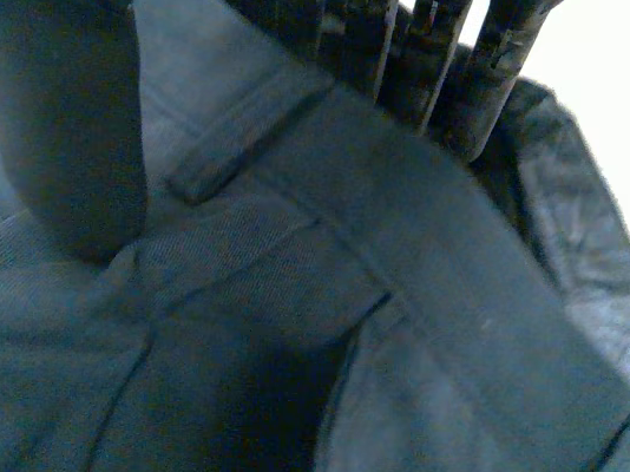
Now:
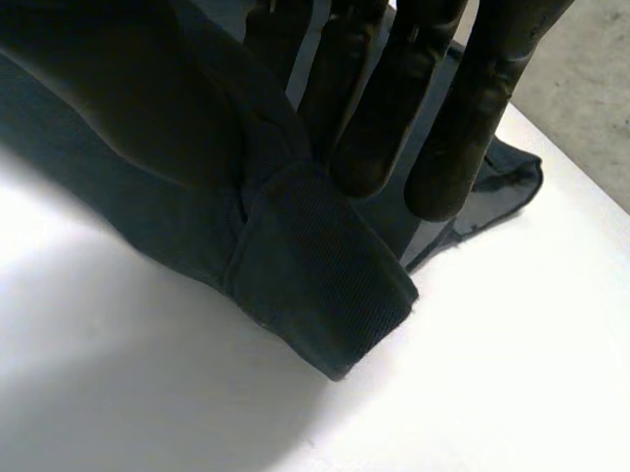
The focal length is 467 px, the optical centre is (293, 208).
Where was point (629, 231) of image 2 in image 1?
out of view
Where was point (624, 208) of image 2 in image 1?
out of view
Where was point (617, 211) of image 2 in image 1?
out of view
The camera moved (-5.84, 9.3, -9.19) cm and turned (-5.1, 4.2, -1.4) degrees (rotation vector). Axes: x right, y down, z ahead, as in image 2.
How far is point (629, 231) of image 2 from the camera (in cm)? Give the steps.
Same point in image 1: out of view, so can't triangulate
Depth by eye ≈ 50.9 cm
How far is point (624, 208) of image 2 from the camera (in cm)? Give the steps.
Same point in image 1: out of view, so can't triangulate
Depth by eye ≈ 57.9 cm
